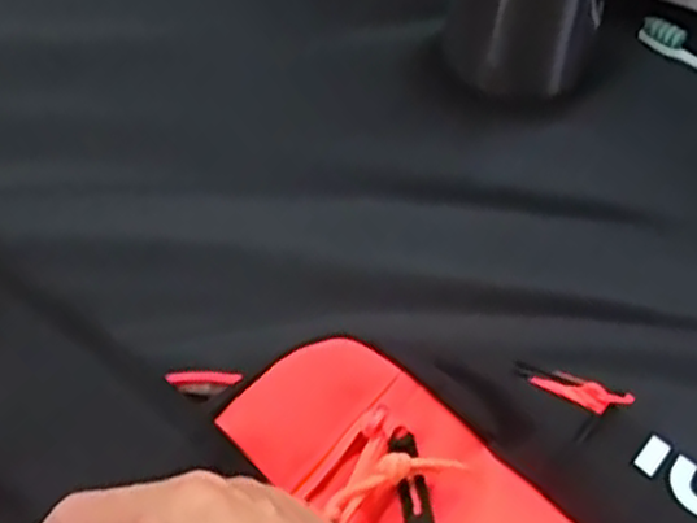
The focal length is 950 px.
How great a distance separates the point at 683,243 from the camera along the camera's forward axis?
507 millimetres

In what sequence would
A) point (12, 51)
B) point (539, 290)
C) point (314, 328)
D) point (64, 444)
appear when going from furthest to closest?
point (12, 51) → point (539, 290) → point (314, 328) → point (64, 444)

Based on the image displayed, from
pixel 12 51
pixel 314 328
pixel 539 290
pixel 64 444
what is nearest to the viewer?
pixel 64 444

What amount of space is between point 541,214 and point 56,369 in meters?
0.267

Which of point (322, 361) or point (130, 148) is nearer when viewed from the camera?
point (322, 361)

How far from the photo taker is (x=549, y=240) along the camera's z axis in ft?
1.636

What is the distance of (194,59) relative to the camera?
23.52 inches

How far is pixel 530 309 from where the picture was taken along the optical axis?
1.494 feet

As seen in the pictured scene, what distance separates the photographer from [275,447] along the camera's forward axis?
364 mm

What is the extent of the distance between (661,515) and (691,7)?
41.8 centimetres

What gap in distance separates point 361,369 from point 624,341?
0.142 metres

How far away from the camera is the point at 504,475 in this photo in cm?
36.7

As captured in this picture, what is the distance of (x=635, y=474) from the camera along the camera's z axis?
358 mm

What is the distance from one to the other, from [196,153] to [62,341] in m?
0.175

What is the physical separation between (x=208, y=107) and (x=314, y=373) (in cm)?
24.5

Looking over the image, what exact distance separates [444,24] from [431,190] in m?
0.122

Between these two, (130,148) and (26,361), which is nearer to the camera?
(26,361)

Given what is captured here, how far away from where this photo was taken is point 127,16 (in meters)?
0.645

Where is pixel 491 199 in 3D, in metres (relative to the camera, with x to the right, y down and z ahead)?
(0.080, -0.035, 0.525)

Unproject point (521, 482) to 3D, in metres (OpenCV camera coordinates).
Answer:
(0.067, 0.086, 0.365)

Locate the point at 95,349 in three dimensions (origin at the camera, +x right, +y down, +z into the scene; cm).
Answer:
(-10.0, 3.5, 38.3)

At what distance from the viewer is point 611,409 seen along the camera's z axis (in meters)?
0.379
